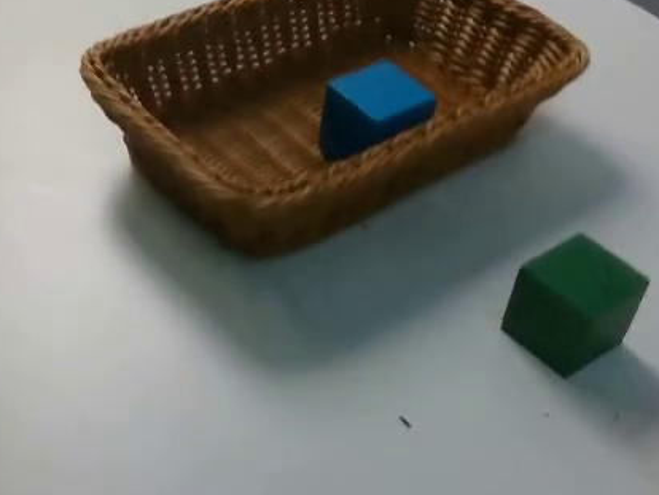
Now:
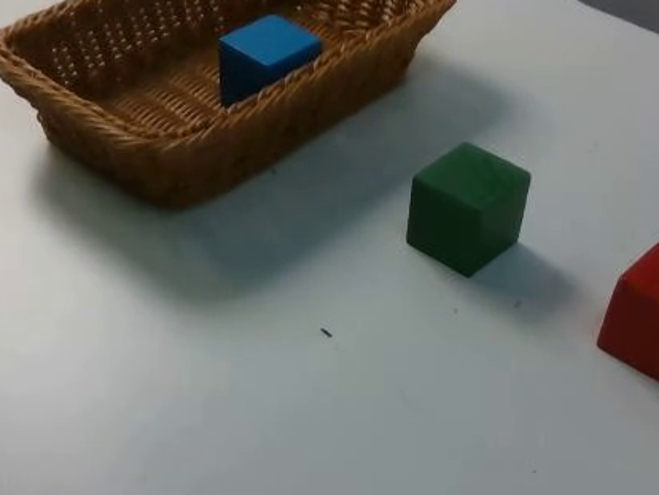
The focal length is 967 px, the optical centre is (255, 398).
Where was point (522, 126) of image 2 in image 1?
[638, 208]
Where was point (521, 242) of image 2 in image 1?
[625, 343]
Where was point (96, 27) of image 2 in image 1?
[197, 48]
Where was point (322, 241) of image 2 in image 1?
[410, 314]
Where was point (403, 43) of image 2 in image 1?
[523, 109]
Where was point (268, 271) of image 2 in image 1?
[349, 342]
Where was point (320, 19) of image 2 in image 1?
[433, 61]
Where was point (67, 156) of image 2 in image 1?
[150, 184]
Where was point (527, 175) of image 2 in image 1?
[645, 281]
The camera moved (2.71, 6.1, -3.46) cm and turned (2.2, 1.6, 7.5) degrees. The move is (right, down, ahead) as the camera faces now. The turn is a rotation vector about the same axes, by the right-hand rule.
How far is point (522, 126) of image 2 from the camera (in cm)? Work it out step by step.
Match in image 1: (638, 208)
Lens distortion: small
Without the rotation = (638, 208) rotated by (-2.2, -1.6, -7.5) degrees = (579, 202)
Disparity in y = 202 − 126 = 76 px
Pixels from centre = 202 − 398 = -196 px
Depth = (focal length × move down − pixels from centre × move ahead) ÷ disparity = (967 × 6.1 − (-196) × (-3.46)) ÷ 76 = (5898.7 − 678.16) ÷ 76 = 5220.54 ÷ 76 = 68.7 cm
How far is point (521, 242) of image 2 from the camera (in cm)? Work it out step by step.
Match in image 1: (625, 343)
Lens distortion: small
Without the rotation = (625, 343) rotated by (-2.2, -1.6, -7.5) degrees = (586, 335)
Disparity in y = 335 − 242 = 93 px
Pixels from centre = 335 − 398 = -63 px
Depth = (focal length × move down − pixels from centre × move ahead) ÷ disparity = (967 × 6.1 − (-63) × (-3.46)) ÷ 93 = (5898.7 − 217.98) ÷ 93 = 5680.72 ÷ 93 = 61.1 cm
